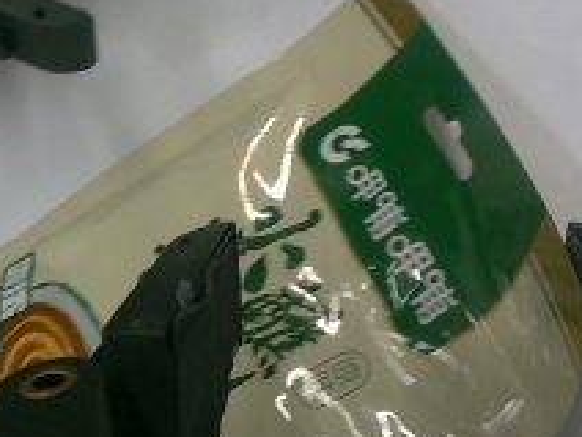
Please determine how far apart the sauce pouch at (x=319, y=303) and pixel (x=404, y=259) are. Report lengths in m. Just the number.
0.02
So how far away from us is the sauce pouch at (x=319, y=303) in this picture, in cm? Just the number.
14
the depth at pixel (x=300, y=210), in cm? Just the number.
15
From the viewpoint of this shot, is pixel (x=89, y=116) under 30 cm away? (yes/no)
Yes
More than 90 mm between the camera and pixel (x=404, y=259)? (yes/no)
Yes
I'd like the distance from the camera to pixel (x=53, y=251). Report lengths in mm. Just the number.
182
